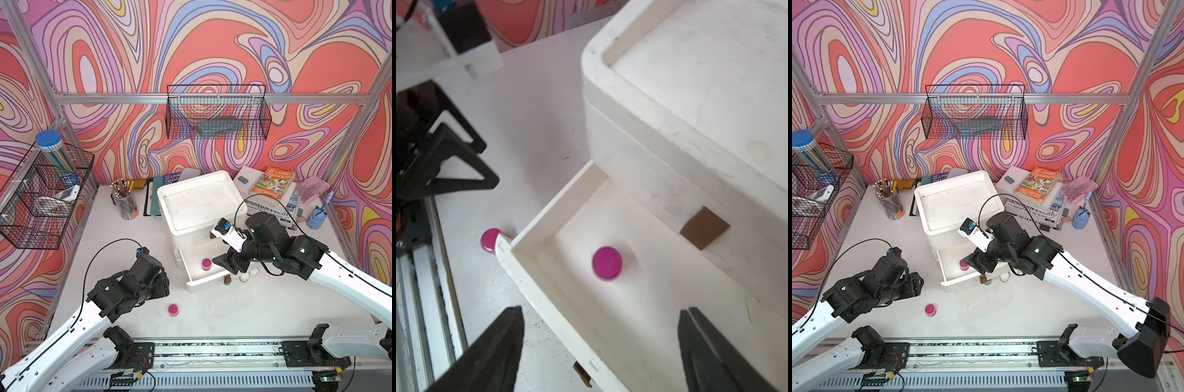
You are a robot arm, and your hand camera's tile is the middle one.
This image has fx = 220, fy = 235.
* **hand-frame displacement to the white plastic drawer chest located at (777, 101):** 11.9 cm right, then 7.4 cm up, then 10.4 cm forward
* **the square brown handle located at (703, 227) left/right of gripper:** Right
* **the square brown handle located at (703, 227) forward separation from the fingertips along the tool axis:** 7.5 cm
